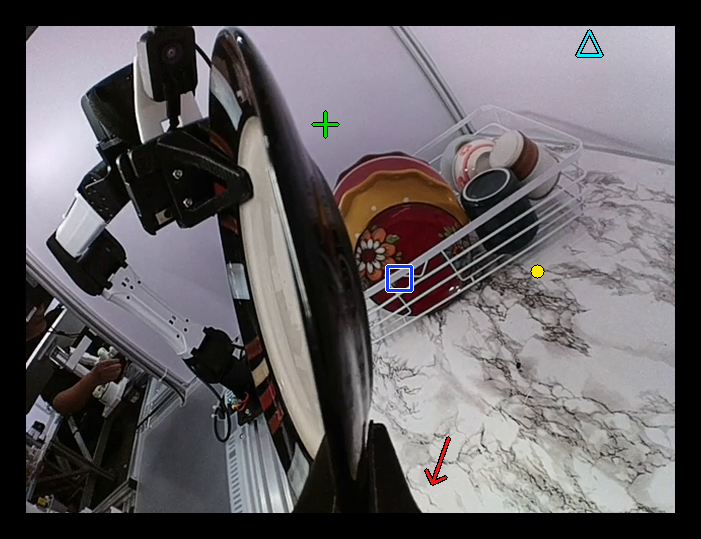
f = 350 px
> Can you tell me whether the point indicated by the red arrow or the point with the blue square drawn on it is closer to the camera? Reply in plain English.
When the point indicated by the red arrow and the point with the blue square drawn on it are compared by distance to the camera, the closer is the point indicated by the red arrow.
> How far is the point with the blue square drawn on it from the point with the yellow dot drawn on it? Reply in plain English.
The vector from the point with the blue square drawn on it to the point with the yellow dot drawn on it has a length of 19 cm.
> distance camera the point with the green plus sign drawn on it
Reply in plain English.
Measured from the camera, the point with the green plus sign drawn on it is 75 cm away.
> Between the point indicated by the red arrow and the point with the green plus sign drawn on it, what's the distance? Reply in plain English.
The vector from the point indicated by the red arrow to the point with the green plus sign drawn on it has a length of 72 cm.
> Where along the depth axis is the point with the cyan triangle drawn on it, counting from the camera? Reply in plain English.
In camera coordinates, the point with the cyan triangle drawn on it has a depth of 34 cm.
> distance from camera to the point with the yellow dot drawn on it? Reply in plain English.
Relative to the camera, the point with the yellow dot drawn on it sits at a depth of 41 cm.
